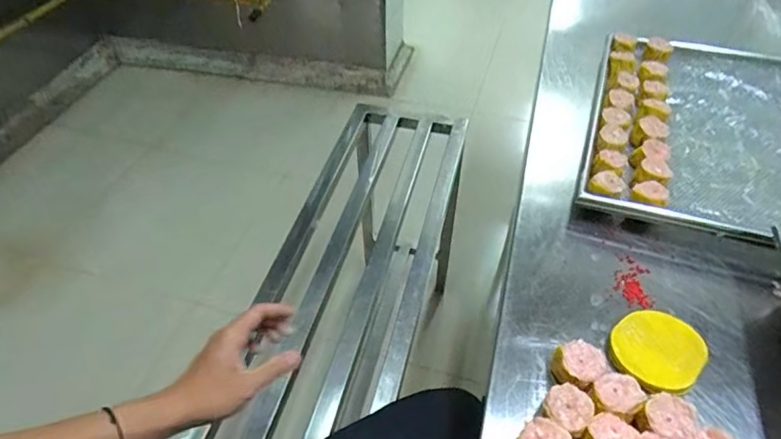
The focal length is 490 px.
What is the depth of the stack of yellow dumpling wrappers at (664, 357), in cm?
44.5
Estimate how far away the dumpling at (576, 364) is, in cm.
42.7
